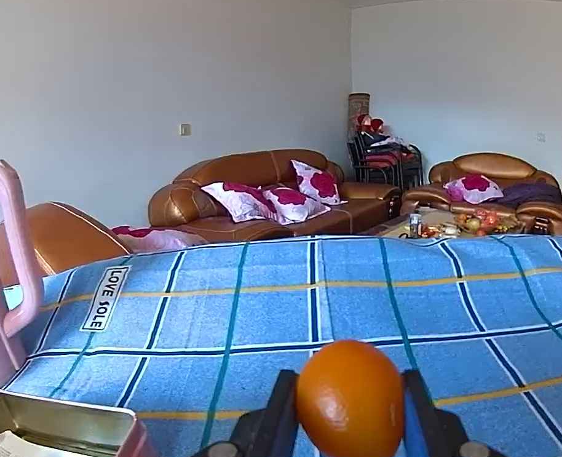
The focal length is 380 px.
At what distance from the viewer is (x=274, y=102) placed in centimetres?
345.8

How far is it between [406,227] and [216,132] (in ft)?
5.750

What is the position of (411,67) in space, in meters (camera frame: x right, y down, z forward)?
(1.449, -1.969, 4.001)

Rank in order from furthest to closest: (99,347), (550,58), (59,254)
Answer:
(550,58) > (59,254) > (99,347)

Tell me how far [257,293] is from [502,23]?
14.699 feet

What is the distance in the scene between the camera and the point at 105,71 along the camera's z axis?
85.28 inches

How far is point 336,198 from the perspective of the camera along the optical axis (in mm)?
3139

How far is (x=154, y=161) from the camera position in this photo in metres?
2.567

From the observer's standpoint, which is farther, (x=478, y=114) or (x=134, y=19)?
(x=478, y=114)

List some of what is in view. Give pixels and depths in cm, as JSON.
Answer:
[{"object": "blue checked cloth", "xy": [298, 315], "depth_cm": 34.4}, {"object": "open metal tin", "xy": [71, 414], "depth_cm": 19.3}]

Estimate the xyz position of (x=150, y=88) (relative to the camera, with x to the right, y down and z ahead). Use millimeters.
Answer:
(-958, -1011, 2463)

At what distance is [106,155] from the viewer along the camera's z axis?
7.434 feet

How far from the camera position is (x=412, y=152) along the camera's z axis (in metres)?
3.930

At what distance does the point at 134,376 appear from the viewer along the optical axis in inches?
11.35

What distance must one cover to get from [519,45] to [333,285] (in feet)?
14.232

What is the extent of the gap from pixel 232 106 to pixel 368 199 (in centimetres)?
143.9

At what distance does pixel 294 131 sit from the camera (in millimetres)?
3728
